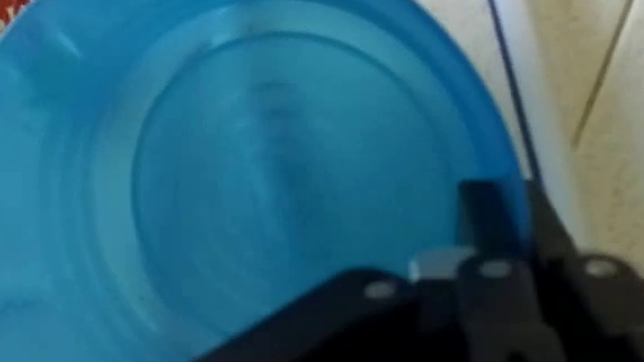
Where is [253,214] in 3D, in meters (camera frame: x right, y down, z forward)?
(-0.015, 0.008, 0.186)

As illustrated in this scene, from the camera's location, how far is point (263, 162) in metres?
0.182

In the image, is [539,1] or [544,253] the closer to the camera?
[544,253]

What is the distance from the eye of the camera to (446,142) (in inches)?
6.74

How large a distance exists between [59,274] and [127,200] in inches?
0.85

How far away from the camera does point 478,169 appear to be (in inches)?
6.63

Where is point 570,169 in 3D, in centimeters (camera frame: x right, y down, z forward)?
(5.8, -0.3, 19.0)

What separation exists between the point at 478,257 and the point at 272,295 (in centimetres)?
7.0

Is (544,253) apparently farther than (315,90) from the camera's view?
No

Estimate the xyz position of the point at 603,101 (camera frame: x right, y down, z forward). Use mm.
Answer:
(65, -18, 186)

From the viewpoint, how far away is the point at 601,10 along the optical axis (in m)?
0.183

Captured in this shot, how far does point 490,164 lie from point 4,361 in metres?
0.110

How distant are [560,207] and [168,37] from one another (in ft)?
0.319

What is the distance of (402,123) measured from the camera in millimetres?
173

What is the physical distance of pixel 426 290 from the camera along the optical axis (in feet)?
0.429

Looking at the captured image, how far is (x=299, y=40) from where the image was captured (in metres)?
0.170

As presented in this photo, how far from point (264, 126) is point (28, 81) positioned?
4.9cm

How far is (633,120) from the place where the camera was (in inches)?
7.24

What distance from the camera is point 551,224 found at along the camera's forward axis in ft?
0.474

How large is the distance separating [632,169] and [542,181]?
2.0cm
